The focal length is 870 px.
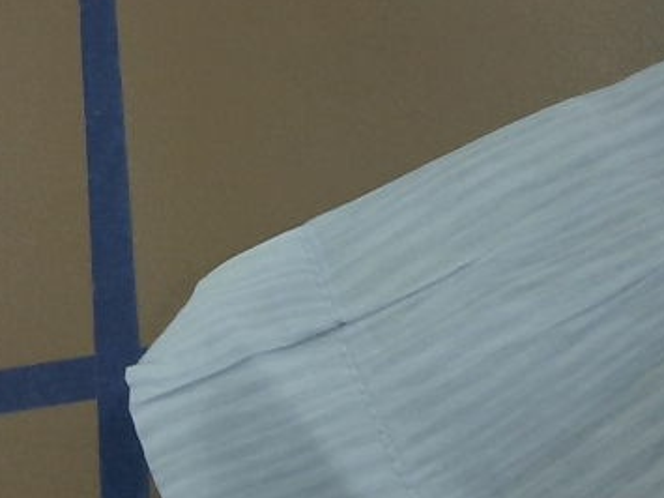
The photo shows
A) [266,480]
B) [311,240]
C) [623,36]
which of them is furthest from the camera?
[623,36]

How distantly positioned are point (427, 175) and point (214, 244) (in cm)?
5.4

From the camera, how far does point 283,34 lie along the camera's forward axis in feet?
0.748

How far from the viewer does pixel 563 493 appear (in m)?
0.182

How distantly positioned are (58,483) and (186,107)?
3.69 inches

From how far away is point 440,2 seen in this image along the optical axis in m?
0.232

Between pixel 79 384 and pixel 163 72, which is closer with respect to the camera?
pixel 79 384

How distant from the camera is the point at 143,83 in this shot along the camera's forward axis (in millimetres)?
222

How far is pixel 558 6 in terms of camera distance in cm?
23.2

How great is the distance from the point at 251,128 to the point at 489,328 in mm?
76

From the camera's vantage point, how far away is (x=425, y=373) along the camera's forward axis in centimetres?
19.2

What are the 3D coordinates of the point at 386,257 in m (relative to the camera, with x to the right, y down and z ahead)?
(0.013, 0.002, 0.203)

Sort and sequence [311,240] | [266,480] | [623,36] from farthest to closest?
[623,36] > [311,240] > [266,480]

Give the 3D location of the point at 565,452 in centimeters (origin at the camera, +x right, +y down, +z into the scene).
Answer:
(4.9, 4.2, 18.6)

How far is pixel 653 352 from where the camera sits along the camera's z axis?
0.636ft

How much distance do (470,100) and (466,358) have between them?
0.222 ft

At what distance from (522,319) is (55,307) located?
0.346ft

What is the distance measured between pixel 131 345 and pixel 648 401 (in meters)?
0.113

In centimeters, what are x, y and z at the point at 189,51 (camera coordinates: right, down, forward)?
(-3.7, -5.2, 22.6)

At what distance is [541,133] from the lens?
21.6cm

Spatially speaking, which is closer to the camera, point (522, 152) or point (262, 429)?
point (262, 429)

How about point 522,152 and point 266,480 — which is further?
point 522,152

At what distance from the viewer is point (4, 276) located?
0.659ft
